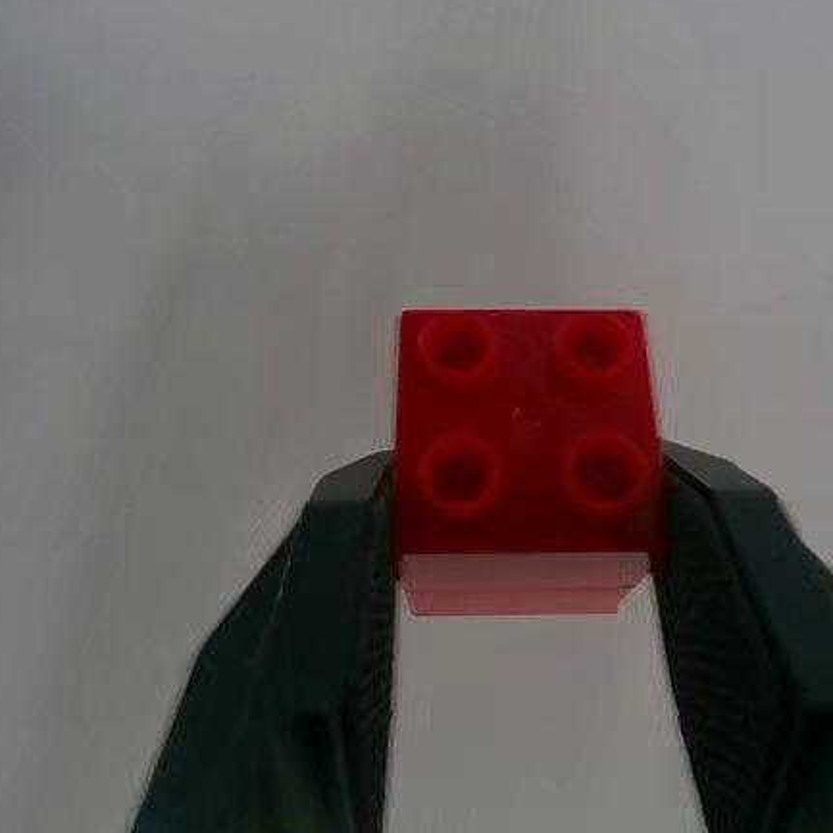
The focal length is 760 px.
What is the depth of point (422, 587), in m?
0.098
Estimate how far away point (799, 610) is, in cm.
6.2
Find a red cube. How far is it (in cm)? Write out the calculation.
Position in the image: (530, 512)
Endpoints: (395, 461), (660, 461)
Span in the image = 660 - 395 = 265 px
Physical span ≈ 3.0 cm
Distance from the camera = focal length · physical span / span in the image = 760 · 3.0 / 265 = 8.6 cm
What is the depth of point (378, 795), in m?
0.071
